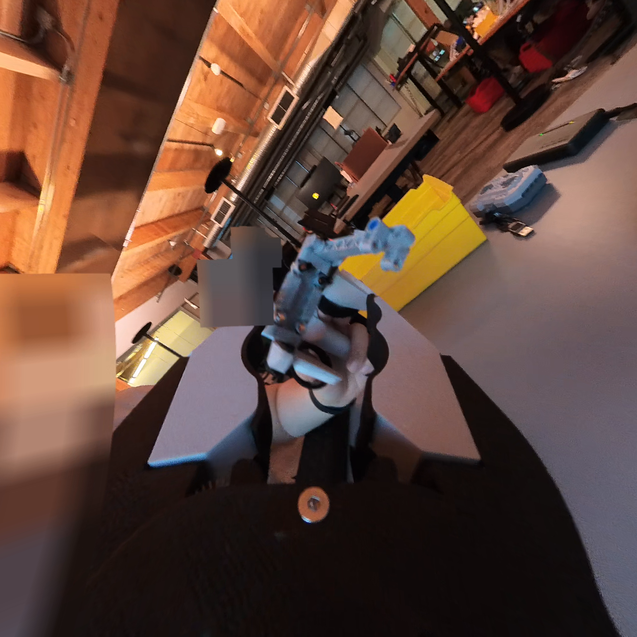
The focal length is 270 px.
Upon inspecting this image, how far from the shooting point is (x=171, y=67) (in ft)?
7.504

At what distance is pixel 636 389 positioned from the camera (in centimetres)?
17.4

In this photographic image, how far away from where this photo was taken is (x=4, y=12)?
6.277 feet

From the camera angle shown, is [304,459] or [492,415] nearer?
[492,415]

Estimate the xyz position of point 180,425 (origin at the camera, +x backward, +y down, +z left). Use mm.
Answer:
(-69, 28, 35)

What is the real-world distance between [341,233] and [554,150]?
4.770 feet

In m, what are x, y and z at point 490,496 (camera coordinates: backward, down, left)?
(-0.055, 0.037, -0.035)

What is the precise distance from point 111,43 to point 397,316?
138.18 inches

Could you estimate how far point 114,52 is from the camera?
7.312 feet

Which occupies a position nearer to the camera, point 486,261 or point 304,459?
point 486,261

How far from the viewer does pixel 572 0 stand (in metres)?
2.336

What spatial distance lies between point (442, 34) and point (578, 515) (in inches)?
194.77

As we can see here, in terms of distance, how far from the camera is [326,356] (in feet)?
0.815

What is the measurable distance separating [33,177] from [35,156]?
0.243 metres

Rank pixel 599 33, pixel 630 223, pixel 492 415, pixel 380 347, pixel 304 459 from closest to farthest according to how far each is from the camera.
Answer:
pixel 492 415 → pixel 380 347 → pixel 630 223 → pixel 304 459 → pixel 599 33

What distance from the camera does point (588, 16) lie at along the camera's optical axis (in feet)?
7.757

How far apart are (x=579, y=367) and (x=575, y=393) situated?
0.87 inches

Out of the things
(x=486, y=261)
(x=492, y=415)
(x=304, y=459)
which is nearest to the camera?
(x=492, y=415)

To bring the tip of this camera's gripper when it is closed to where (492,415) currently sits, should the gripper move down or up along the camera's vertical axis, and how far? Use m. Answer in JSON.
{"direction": "down", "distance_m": 0.039}

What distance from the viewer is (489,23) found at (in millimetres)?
2560

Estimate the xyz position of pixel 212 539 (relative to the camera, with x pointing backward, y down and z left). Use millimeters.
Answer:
(-46, 38, 18)

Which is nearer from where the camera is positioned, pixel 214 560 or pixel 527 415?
pixel 214 560

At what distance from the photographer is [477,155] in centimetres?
273.8

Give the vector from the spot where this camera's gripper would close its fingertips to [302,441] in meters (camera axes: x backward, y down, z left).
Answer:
(-0.311, 0.227, 0.027)

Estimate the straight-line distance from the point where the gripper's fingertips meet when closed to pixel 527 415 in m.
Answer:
0.204

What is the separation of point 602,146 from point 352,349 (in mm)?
410

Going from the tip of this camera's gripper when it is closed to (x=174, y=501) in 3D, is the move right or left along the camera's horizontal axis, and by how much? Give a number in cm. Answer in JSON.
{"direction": "left", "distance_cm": 2.7}
